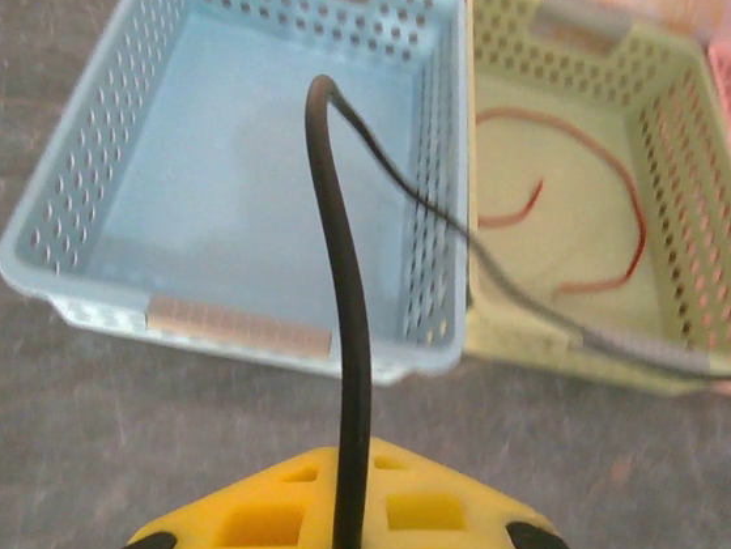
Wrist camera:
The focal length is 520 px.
Taking depth into account, the spot at pixel (191, 281) and the spot at pixel (429, 545) are 27.4 cm apart.
In this image, the depth of the spot at pixel (68, 412) is roughly 26.1 cm.
Comparing the spot at pixel (600, 418) and the spot at pixel (429, 545), the smaller distance from the camera belongs to the spot at pixel (429, 545).
Relative to the camera, the spot at pixel (156, 192) sits at a depth of 32.5 cm.
The distance between the lens and the spot at pixel (562, 489) is 32.1 cm.
